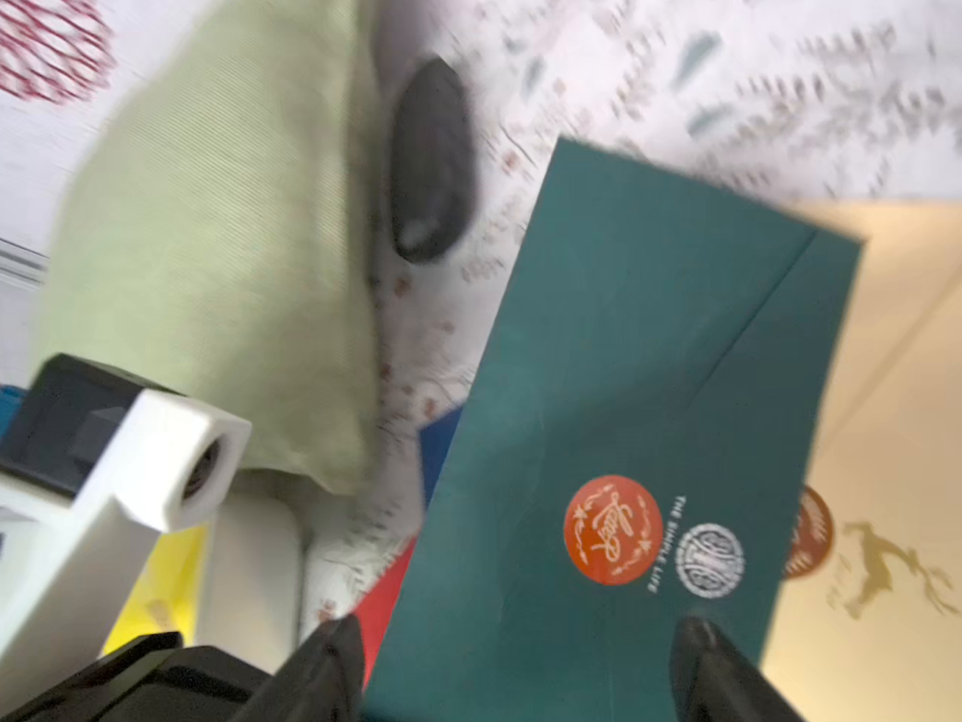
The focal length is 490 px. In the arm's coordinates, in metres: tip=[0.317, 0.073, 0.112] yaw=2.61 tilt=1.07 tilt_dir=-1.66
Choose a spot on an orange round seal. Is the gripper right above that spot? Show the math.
Orange round seal: at (612, 519)
Spot straight below the gripper: (704, 644)
Gap right in the image ≈ -0.001 m
Gap up in the image ≈ 0.030 m
Image right, in the arm's axes = (cos(yaw), sin(yaw)) = (cos(2.61), sin(2.61)) = (-0.862, 0.507)
Image up, in the arm's axes = (-sin(yaw), cos(yaw)) = (-0.507, -0.862)
Move = gap right × image right + gap up × image up = -0.001 × (-0.862, 0.507) + 0.030 × (-0.507, -0.862) = (-0.014, -0.026) m
Goal = tip + move = (0.317, 0.073) + (-0.014, -0.026) = (0.303, 0.047) m
Distance to move = √((-0.014)² + (-0.026)²) = 0.030 m
Lined up (within 0.02 m)? 0.030 ≥ 0.02, so no
